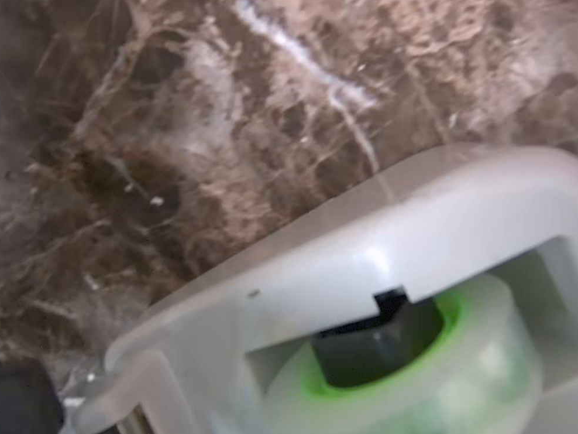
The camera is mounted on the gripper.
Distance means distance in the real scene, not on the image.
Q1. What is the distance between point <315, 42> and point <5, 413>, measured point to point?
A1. approximately 4.1 inches

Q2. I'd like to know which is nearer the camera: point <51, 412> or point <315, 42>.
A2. point <51, 412>

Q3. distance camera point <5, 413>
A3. approximately 3.0 inches

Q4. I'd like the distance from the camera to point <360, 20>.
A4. approximately 4.3 inches

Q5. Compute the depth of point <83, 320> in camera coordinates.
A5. approximately 5.1 inches

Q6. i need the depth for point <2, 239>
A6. approximately 5.1 inches

